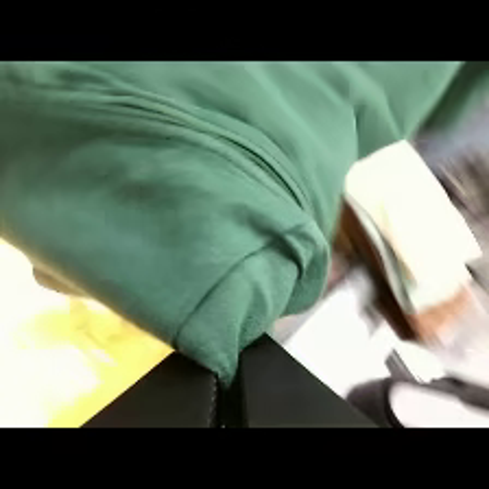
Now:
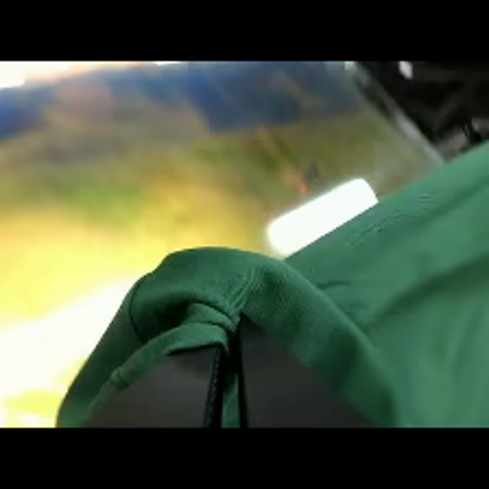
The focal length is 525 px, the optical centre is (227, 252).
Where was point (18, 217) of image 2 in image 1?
out of view
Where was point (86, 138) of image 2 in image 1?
out of view
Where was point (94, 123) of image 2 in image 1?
out of view
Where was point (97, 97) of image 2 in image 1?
out of view
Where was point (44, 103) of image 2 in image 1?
out of view
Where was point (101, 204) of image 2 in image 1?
out of view
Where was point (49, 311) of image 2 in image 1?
out of view
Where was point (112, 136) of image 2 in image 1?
out of view
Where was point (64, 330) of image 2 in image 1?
out of view
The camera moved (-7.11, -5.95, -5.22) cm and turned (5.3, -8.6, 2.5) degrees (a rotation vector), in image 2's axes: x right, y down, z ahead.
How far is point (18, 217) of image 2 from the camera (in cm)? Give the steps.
Same point in image 1: out of view, so can't triangulate
Estimated depth ≈ 63.3 cm
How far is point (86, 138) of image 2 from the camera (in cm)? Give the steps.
Same point in image 1: out of view, so can't triangulate
Estimated depth ≈ 72.8 cm
